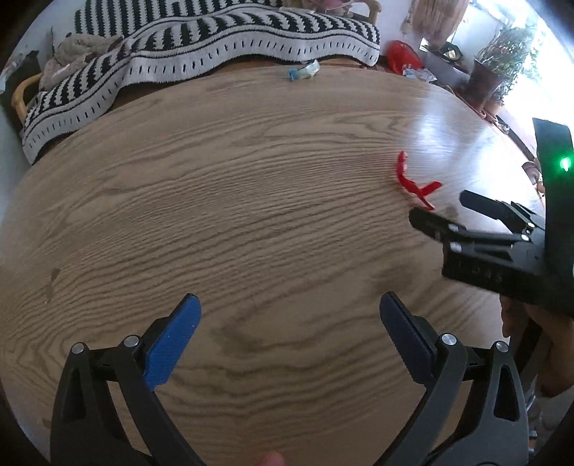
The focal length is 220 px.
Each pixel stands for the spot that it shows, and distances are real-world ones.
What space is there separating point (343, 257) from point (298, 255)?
3.4 cm

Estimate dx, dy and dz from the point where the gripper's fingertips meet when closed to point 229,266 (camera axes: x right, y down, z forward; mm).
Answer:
(-40, -11, 20)

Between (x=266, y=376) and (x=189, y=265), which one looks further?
(x=189, y=265)

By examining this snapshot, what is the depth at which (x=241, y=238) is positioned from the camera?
0.529 ft

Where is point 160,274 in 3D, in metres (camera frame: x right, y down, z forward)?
(-0.094, 0.031, 0.143)

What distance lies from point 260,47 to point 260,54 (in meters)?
0.03

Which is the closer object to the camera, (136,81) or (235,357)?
(235,357)

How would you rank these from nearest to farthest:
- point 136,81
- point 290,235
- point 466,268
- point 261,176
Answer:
1. point 466,268
2. point 290,235
3. point 261,176
4. point 136,81

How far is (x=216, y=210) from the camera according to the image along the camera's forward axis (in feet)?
0.56

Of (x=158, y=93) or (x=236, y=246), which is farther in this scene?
(x=158, y=93)

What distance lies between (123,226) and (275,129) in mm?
180

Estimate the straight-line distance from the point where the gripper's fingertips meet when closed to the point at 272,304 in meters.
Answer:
0.02

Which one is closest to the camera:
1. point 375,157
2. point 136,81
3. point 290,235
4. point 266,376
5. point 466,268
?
point 466,268

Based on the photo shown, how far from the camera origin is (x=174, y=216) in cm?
16.5

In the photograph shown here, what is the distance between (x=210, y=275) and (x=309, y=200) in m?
0.10

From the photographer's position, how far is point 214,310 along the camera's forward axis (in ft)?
0.45

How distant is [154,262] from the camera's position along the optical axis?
0.480 feet

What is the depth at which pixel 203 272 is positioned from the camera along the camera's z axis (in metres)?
0.15

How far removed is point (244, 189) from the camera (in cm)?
18.1

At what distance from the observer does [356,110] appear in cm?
25.7

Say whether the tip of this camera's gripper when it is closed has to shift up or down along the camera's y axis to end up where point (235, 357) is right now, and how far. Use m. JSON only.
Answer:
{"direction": "down", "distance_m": 0.046}

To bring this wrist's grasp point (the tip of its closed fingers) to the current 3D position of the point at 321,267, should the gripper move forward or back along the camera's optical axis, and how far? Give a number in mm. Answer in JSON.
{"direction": "forward", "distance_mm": 26}

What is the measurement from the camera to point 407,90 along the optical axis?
1.085 feet

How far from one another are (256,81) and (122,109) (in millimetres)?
226

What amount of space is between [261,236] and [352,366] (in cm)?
11.4

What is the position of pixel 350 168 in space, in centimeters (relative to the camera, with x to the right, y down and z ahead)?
(6.1, -6.3, 20.2)

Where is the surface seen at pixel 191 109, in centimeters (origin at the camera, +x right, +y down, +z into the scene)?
(-12.4, -16.2, 23.5)
